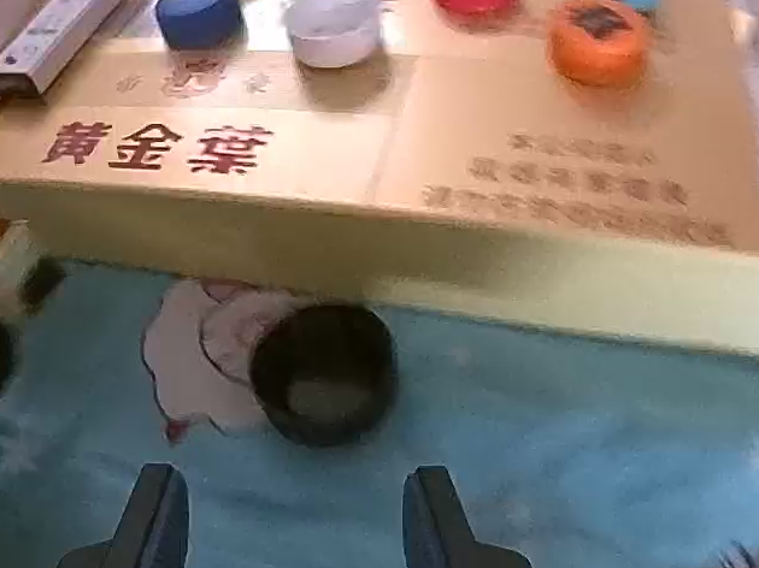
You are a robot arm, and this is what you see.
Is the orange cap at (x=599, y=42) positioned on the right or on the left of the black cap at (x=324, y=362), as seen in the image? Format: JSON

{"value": "right"}

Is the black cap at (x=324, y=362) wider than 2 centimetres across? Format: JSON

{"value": true}

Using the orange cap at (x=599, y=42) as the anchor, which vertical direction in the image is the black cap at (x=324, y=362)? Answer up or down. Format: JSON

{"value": "down"}

